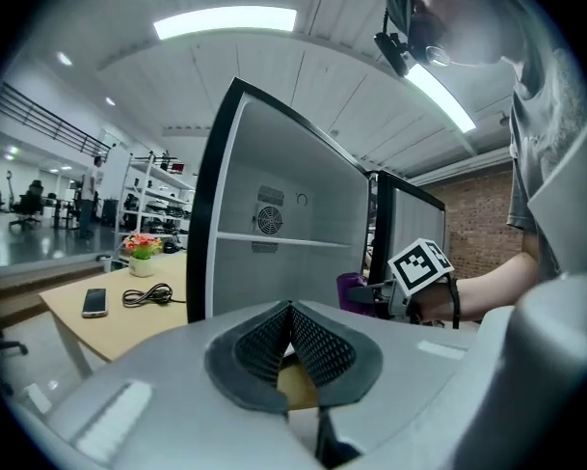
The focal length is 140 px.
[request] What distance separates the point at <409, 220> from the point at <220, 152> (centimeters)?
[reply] 49.9
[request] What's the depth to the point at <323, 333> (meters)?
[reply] 0.073
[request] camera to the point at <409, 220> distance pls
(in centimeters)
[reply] 37.8
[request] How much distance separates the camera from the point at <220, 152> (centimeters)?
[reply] 14.0
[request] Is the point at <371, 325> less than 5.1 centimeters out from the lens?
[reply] no
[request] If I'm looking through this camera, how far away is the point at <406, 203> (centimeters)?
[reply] 37.1
